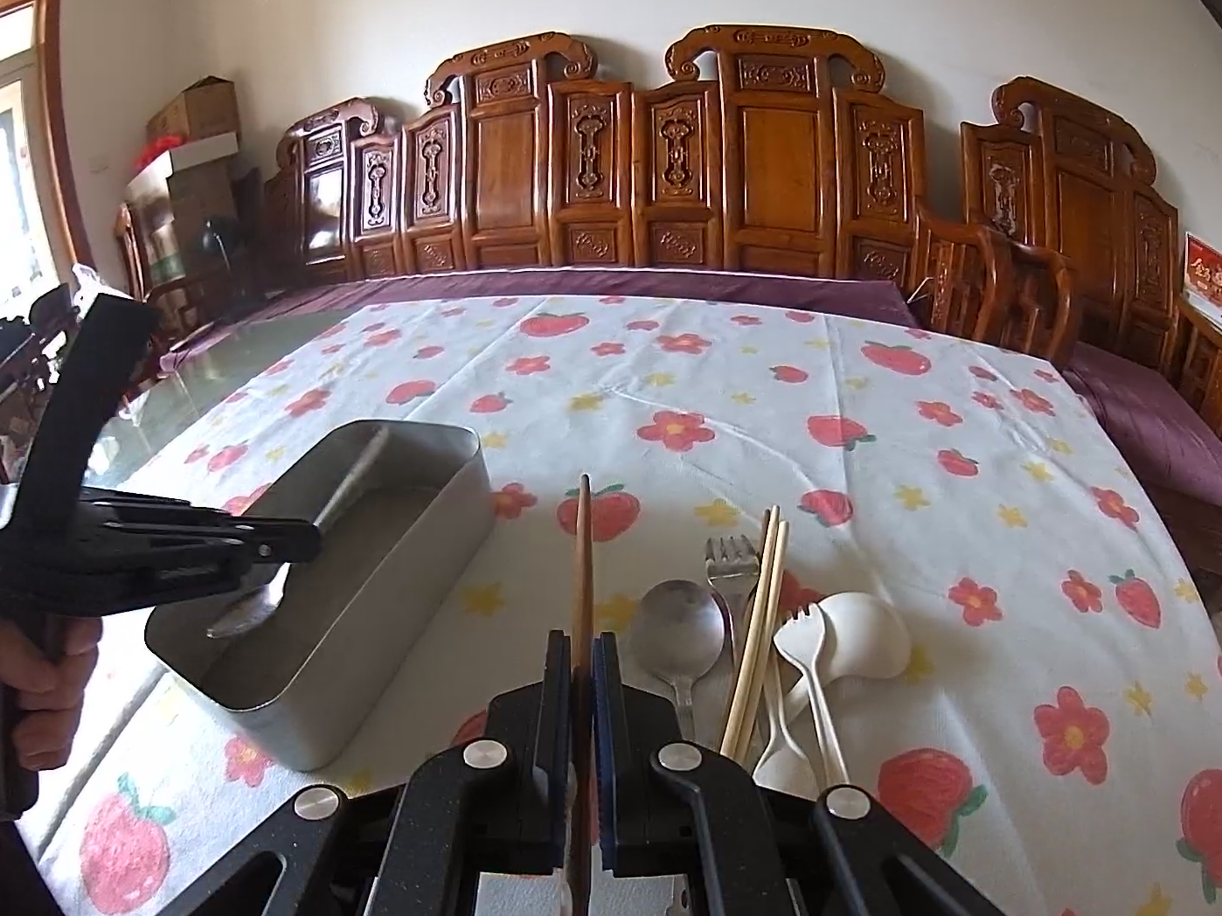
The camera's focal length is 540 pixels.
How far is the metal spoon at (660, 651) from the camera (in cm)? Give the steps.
Actual span ≈ 3.9 cm
Edges: (631, 642), (710, 667)
Apparent span = sqrt((710 - 631)^2 + (667 - 642)^2) = 83 px
Depth = focal length * actual span / apparent span = 540 * 3.9 / 83 = 25.4 cm
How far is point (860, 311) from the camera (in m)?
0.863
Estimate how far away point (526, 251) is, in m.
1.293
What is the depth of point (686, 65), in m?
0.924
